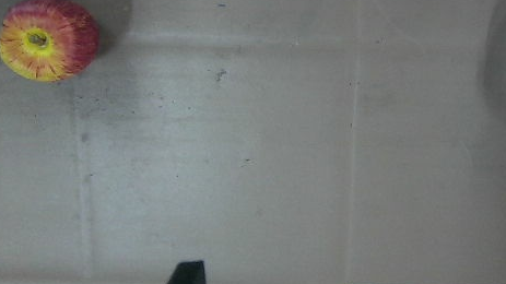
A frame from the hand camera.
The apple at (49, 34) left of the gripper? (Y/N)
Y.
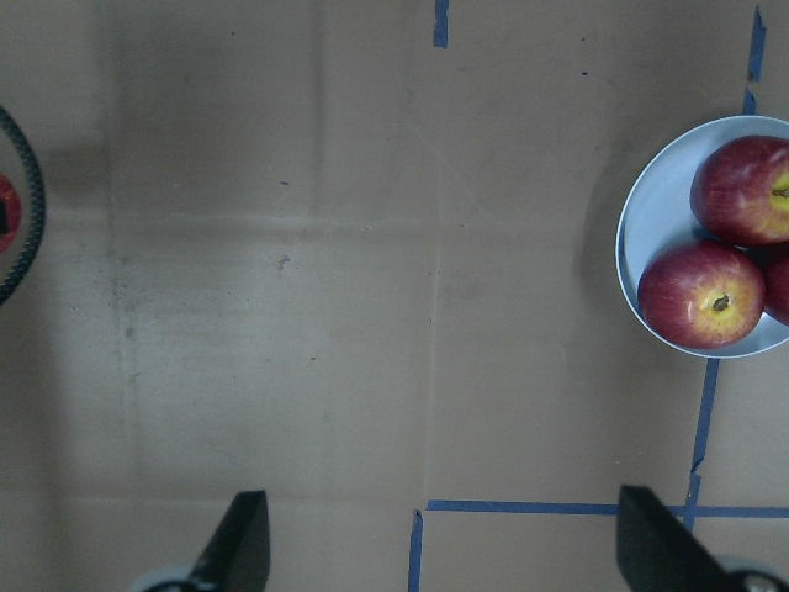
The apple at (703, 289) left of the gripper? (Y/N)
N.
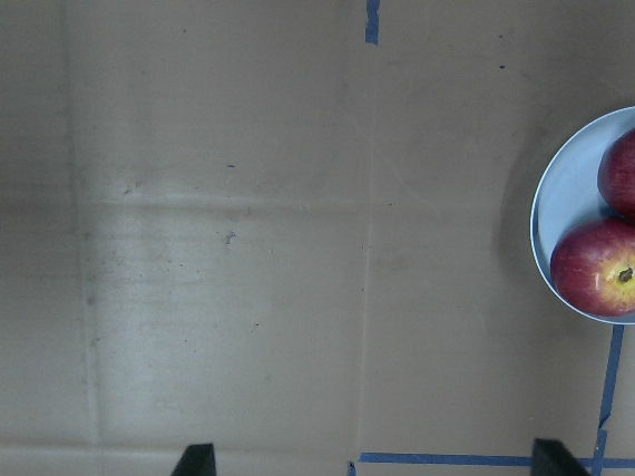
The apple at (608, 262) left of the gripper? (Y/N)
N.
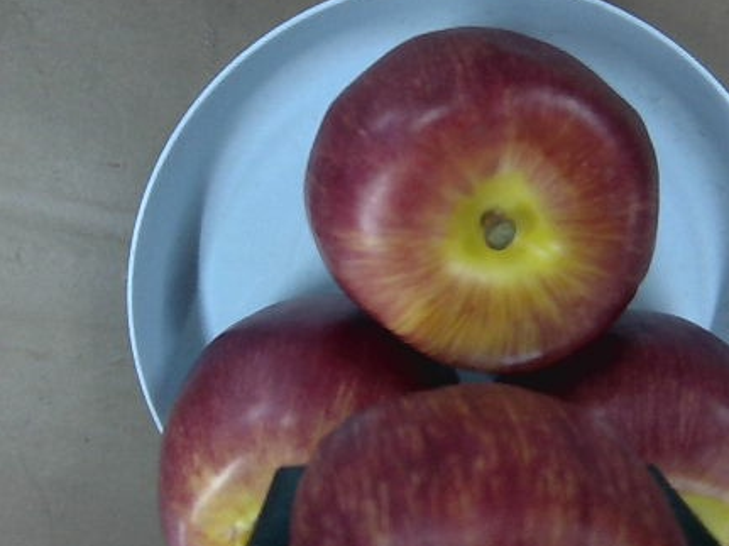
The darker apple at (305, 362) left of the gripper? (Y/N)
Y.
